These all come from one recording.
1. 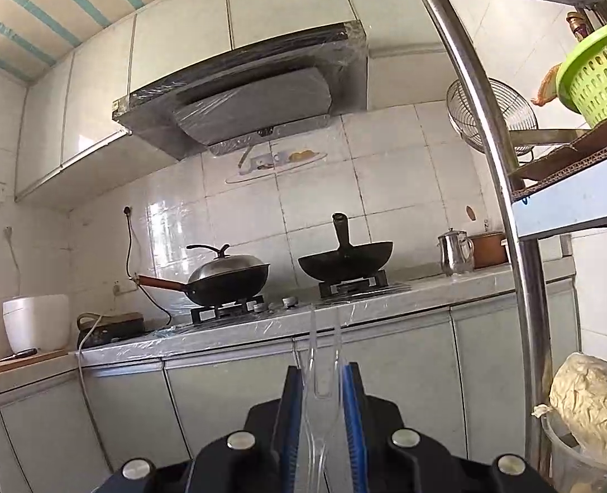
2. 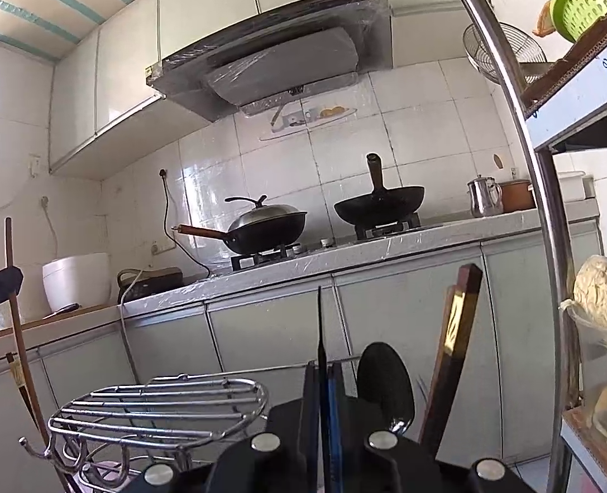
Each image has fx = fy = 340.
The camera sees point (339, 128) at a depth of one thousand four hundred twenty-two millimetres.
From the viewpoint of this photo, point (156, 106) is one thousand two hundred fifty-seven millimetres away.
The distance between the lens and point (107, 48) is one thousand two hundred ninety-eight millimetres.
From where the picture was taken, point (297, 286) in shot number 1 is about one thousand three hundred seventy-eight millimetres away.
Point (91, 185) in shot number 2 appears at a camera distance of one thousand seven hundred three millimetres.
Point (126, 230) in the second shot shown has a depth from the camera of one thousand seven hundred twenty millimetres.
